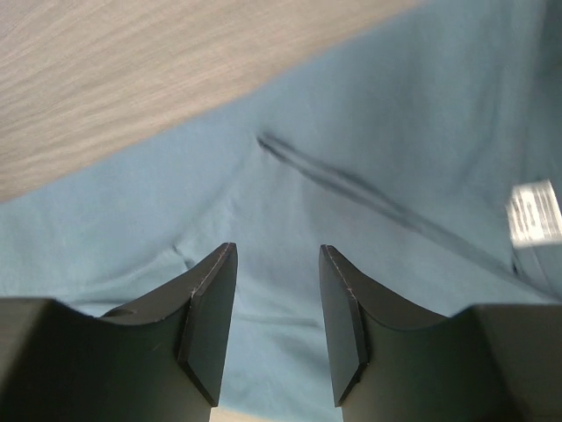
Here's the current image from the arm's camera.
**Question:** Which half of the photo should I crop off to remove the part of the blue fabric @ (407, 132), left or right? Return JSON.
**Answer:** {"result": "right"}

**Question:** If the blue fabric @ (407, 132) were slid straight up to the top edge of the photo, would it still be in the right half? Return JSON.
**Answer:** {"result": "yes"}

